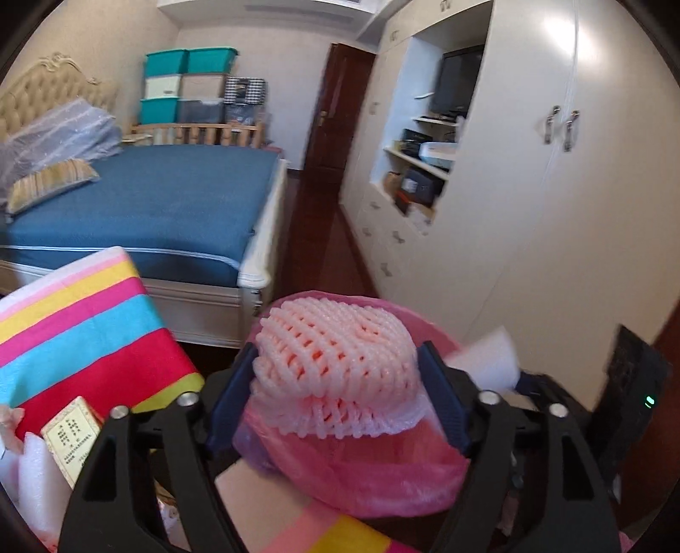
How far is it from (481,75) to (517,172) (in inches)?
18.90

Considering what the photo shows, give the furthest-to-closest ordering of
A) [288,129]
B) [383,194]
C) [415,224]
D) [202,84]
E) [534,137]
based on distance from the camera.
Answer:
[288,129]
[202,84]
[383,194]
[415,224]
[534,137]

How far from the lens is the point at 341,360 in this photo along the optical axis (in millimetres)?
109

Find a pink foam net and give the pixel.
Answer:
(336, 360)

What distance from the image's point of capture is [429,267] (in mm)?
1019

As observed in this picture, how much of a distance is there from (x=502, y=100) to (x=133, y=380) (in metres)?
1.066

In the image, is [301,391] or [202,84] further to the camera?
[202,84]

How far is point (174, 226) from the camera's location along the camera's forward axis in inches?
24.90

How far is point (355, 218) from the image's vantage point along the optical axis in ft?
7.091

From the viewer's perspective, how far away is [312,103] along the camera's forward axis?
3.086m

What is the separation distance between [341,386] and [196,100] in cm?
332.7

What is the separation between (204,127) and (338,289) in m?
2.449

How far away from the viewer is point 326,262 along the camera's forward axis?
1.886 m

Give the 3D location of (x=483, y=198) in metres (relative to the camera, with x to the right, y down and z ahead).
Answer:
(0.460, -0.261, 0.717)

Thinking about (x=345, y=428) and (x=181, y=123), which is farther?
(x=181, y=123)

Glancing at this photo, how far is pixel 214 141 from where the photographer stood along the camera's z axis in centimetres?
246.7

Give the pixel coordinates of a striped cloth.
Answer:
[85, 323]

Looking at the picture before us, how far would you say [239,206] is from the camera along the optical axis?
0.833 m

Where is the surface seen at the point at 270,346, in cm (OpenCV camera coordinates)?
(-3.1, 3.0, 11.2)
